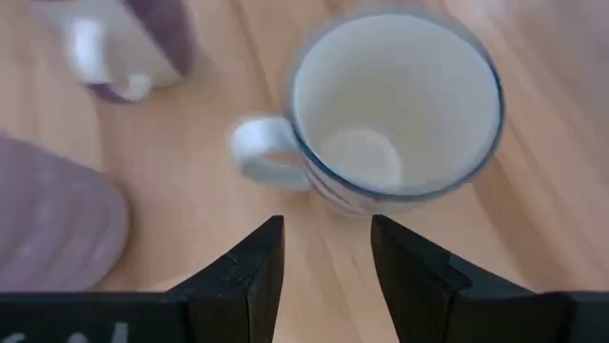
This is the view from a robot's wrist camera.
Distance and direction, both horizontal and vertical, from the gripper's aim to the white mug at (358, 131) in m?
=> Right: 0.031m / up: 0.003m.
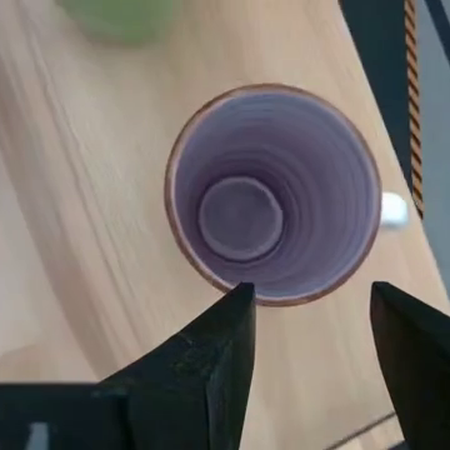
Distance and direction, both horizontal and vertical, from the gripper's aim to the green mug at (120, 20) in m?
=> Left: 0.165m / up: 0.106m.
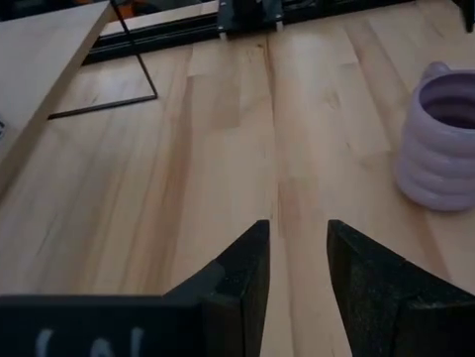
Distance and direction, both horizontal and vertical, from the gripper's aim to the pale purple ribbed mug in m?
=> Right: 0.160m / up: 0.011m.
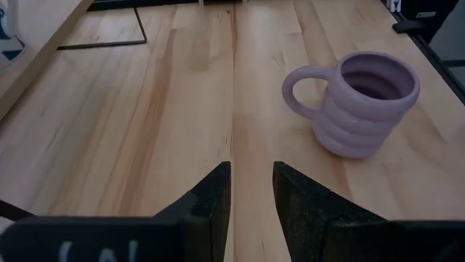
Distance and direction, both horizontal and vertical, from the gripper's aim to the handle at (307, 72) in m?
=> Right: 0.071m / up: 0.030m.
